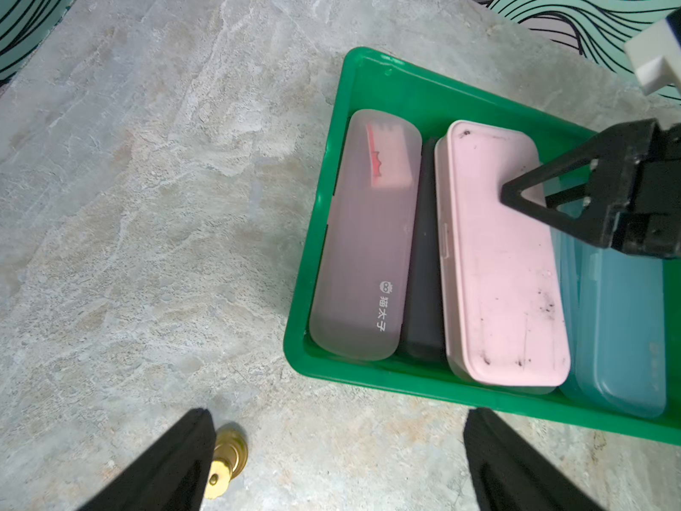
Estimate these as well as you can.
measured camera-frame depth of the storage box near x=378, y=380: 17.7 cm
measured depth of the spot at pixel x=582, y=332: 24.2 cm
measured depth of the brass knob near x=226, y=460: 17.3 cm
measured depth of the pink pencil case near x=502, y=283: 22.3 cm
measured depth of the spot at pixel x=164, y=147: 25.1 cm
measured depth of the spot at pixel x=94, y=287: 21.4 cm
